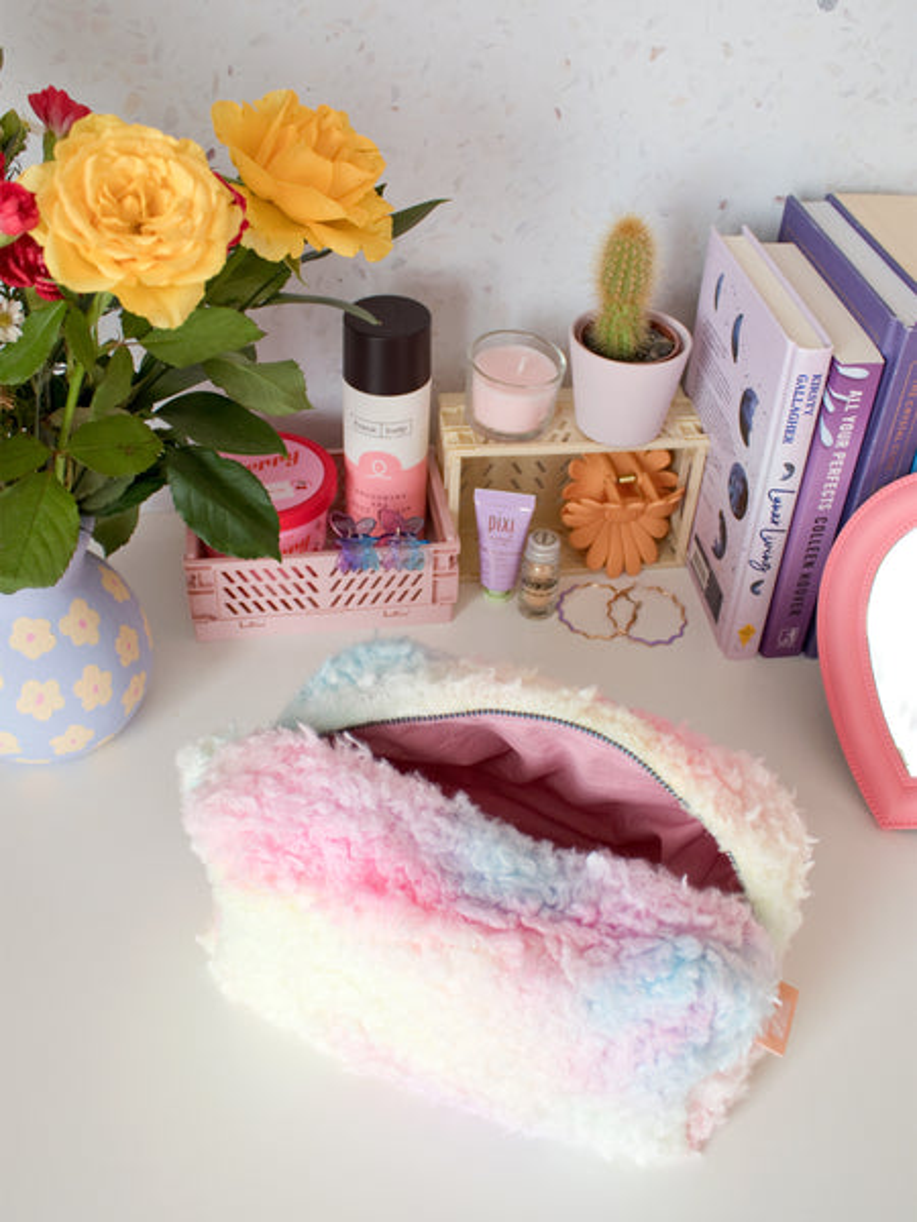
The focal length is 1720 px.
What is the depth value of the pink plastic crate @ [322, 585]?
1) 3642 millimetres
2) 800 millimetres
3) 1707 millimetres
2) 800 millimetres
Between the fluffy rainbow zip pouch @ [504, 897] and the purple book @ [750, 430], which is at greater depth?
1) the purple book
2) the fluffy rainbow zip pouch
1) the purple book
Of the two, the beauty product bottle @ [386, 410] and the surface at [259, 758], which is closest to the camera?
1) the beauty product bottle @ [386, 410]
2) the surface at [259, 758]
2) the surface at [259, 758]
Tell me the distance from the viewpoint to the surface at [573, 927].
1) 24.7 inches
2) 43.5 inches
1) 24.7 inches
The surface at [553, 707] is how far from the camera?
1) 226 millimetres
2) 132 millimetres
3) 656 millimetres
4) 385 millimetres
3) 656 millimetres
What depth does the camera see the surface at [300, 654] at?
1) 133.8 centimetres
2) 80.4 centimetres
2) 80.4 centimetres
